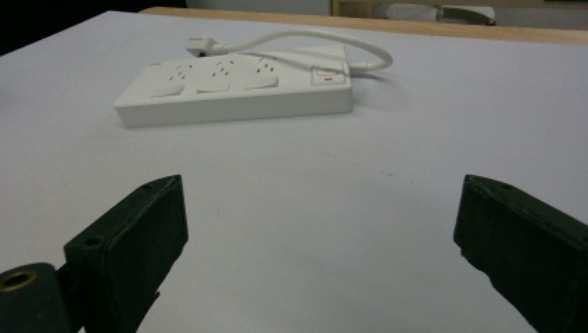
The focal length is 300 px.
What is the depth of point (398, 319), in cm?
13.9
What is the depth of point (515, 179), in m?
0.189
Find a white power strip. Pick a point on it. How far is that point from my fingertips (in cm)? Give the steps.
Where the fingertips would meet: pixel (317, 183), depth ~ 11.2 cm
White power strip: pixel (260, 85), depth ~ 26.1 cm
Forward = object depth - fingertip depth = 26.1 - 11.2 = 14.9 cm
Right of the fingertips ~ -3.8 cm
Down from the fingertips ~ -7.7 cm
Distance = sqrt(forward**2 + right**2 + down**2) = sqrt(14.9**2 + (-3.8)**2 + (-7.7)**2) = 17.2 cm
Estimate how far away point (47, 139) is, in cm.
28.7
